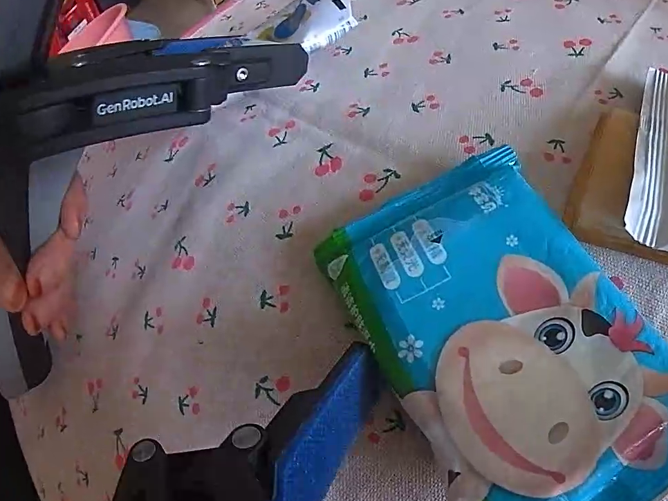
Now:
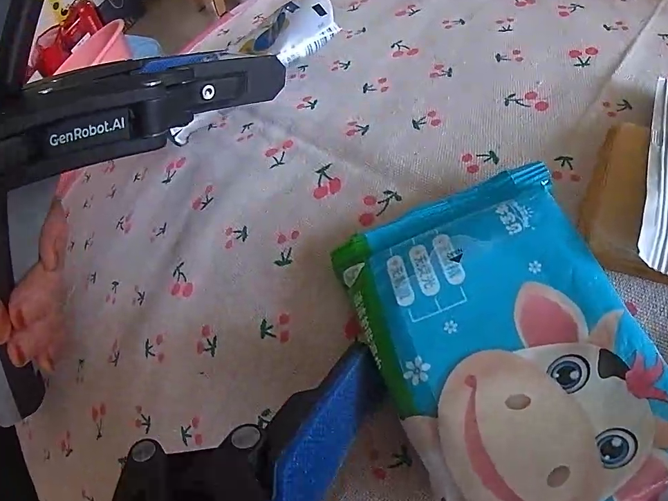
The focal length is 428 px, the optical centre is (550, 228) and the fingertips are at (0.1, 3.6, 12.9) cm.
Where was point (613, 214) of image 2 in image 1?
[601, 193]
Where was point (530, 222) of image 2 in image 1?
[503, 200]
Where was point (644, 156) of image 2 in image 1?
[632, 140]
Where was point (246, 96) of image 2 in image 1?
[272, 80]
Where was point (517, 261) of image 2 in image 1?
[495, 237]
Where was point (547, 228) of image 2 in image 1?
[520, 204]
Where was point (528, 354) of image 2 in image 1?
[515, 321]
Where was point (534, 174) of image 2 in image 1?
[502, 157]
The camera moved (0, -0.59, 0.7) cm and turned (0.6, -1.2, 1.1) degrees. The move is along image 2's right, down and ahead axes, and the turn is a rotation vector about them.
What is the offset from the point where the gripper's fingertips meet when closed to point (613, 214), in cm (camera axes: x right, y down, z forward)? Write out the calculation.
Same point in image 1: (601, 193)
Lens distortion: small
Corrected for the turn = (601, 193) rotated by (-0.6, 1.2, -1.1) degrees = (609, 196)
Parallax in y = 196 - 214 = -18 px
Pixels from centre = 196 - 228 = -32 px
Depth = (focal length * move down - pixels from centre * move ahead) / parallax = (428 * (-0.59) - (-32) * 0.7) / (-18) = (-252.52 - (-22.4)) / (-18) = -230.12 / (-18) = 12.8 cm
Right of the camera = (x - centre x) * depth / focal length = (613 - 550) * 12.8 / 428 = 1.9 cm
Down from the camera = (y - centre y) * depth / focal length = (214 - 228) * 12.8 / 428 = -0.4 cm
From the fingertips = (right, down, depth) - fingertips = (1.9, -0.4, 12.8) - (0.1, 3.6, 12.9) = (1.8, -4.0, -0.1) cm
Would the fingertips close on that exact spot? no
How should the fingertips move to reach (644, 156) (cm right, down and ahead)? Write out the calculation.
Same point in image 1: (632, 140)
Lens distortion: too large to triangulate
Depth ~ 14.3 cm
Right of the camera = (x - centre x) * depth / focal length = (644 - 550) * 14.3 / 428 = 3.1 cm
Down from the camera = (y - centre y) * depth / focal length = (156 - 228) * 14.3 / 428 = -2.4 cm
From the fingertips = (right, down, depth) - fingertips = (3.1, -2.4, 14.3) - (0.1, 3.6, 12.9) = (3.0, -6.0, 1.4) cm
Would the fingertips close on that exact spot? no
